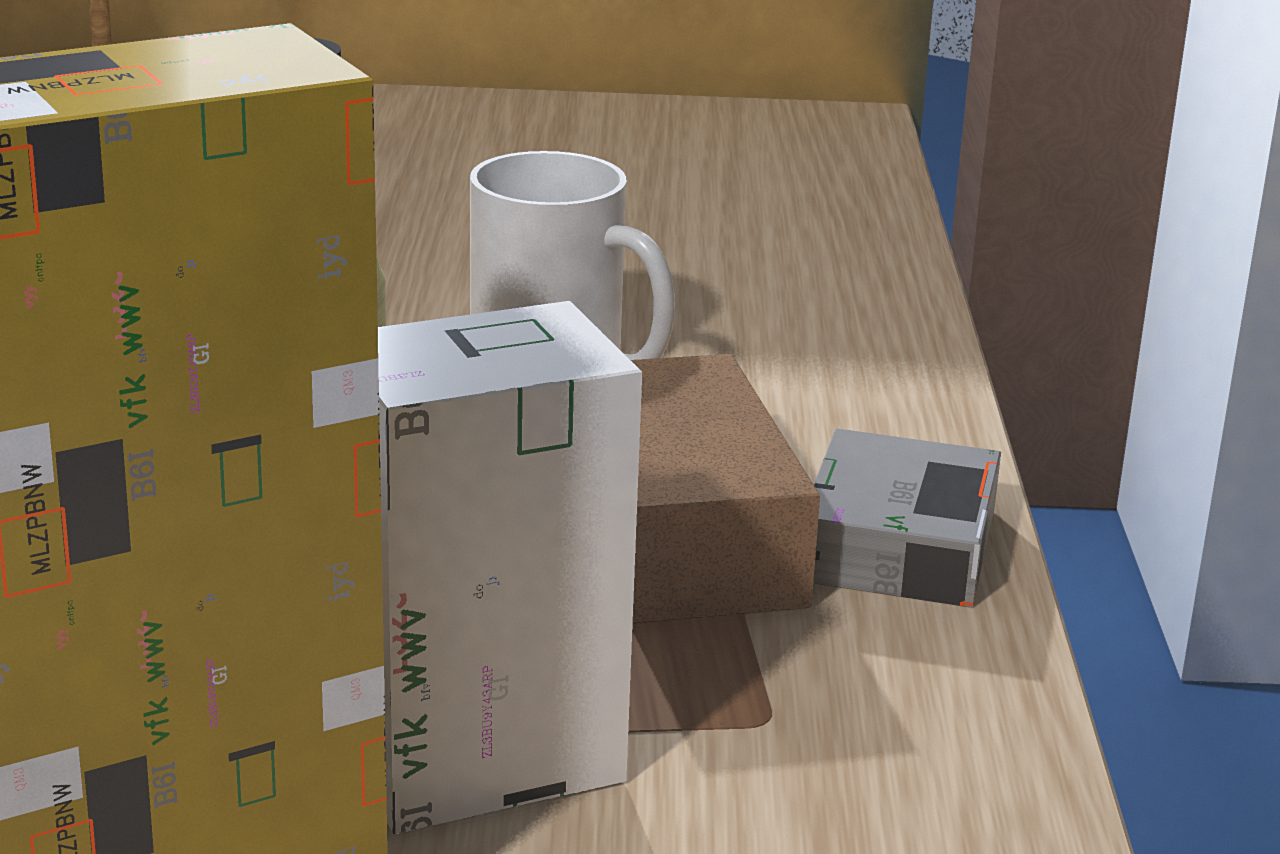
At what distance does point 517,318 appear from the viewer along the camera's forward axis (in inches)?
30.56

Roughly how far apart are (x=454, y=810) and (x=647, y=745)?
8.6cm

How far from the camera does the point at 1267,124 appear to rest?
201.1cm

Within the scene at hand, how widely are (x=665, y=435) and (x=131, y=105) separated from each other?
1.346 ft

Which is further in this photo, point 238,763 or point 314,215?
point 238,763

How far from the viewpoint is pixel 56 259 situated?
578mm

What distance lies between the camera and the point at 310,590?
2.164 ft

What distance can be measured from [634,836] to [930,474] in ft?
0.855

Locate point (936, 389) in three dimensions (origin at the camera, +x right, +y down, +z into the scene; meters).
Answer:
(0.150, -0.019, 1.131)

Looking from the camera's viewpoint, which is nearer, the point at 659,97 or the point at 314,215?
the point at 314,215

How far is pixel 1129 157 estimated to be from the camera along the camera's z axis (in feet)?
7.833

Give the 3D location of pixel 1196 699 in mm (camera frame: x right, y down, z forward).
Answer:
(554, 271, 2225)

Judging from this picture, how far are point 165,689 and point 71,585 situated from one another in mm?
48

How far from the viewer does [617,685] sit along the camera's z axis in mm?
794

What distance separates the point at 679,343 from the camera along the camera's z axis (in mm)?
1171

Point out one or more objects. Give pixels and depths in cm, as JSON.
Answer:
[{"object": "box", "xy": [717, 498], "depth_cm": 90.0}]

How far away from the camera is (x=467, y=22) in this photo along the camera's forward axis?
60.21 inches

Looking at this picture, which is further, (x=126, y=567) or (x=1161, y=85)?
(x=1161, y=85)
